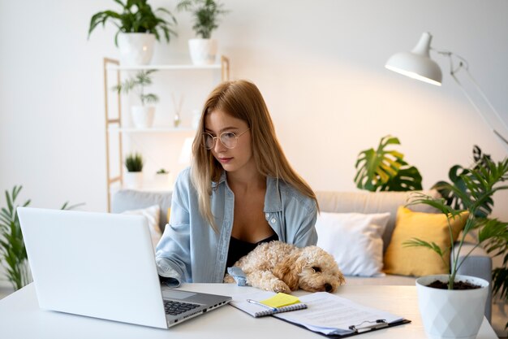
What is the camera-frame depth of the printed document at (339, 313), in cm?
153.6
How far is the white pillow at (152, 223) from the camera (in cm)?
360.7
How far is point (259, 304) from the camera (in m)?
1.62
